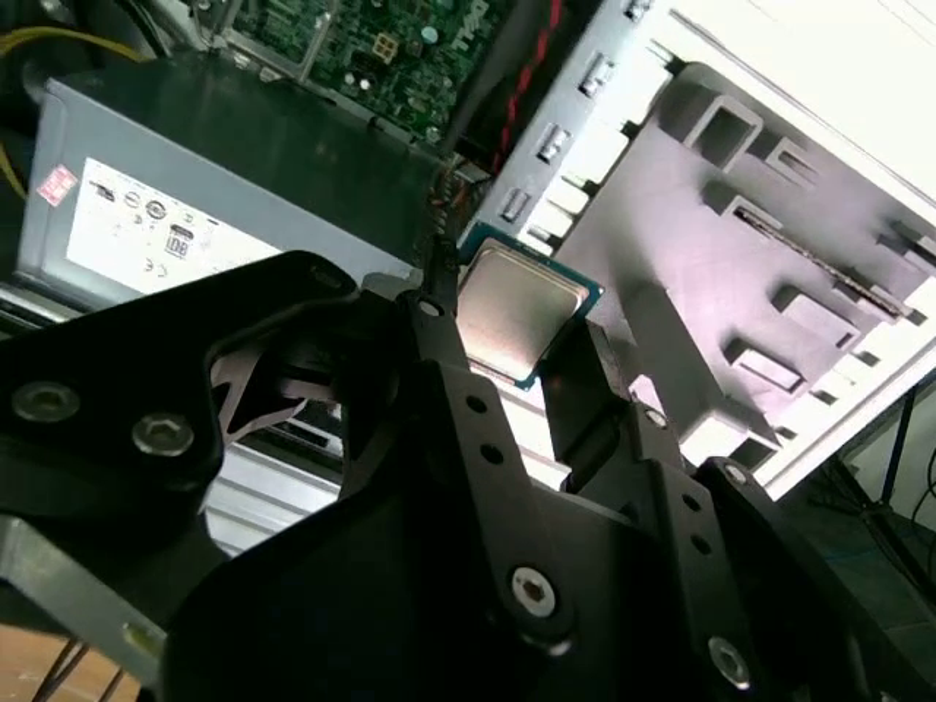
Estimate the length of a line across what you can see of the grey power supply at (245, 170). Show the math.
Physical size ≈ 19.1 cm
Opposite edges: (29, 192), (421, 153)
Size in pixels = sqrt((421 - 29)^2 + (192 - 153)^2) = 394 px
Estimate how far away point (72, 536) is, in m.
0.062
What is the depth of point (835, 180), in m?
0.340
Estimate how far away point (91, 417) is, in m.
0.065
